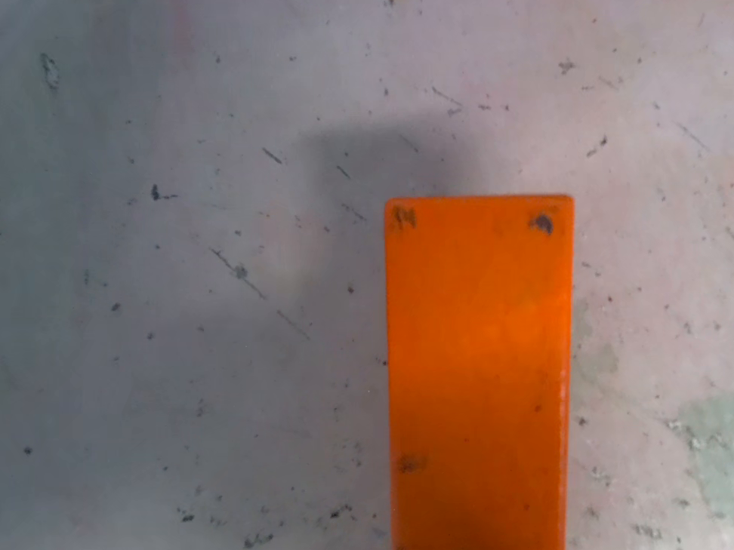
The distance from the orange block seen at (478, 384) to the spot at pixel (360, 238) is 5.5 cm.
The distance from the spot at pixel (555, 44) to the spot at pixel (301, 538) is 12.1 cm.
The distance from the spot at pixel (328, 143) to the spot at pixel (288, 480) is 7.4 cm.
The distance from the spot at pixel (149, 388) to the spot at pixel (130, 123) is 5.7 cm.
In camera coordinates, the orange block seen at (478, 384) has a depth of 7.3 cm.
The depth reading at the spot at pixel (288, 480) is 12.3 cm.
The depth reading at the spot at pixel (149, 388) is 13.1 cm.
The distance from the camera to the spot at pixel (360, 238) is 12.1 cm.
